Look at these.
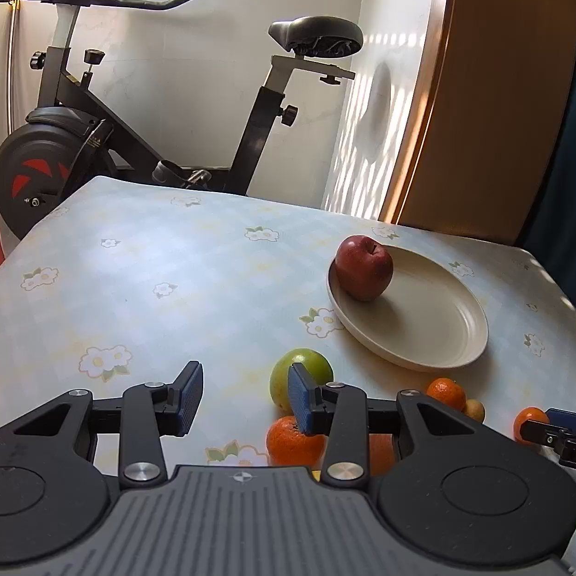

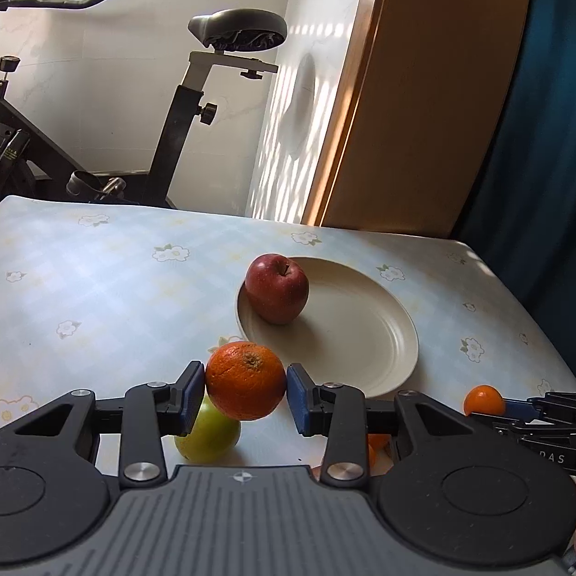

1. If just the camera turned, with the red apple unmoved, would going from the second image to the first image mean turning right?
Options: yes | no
no
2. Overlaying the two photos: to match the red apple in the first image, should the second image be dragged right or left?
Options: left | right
right
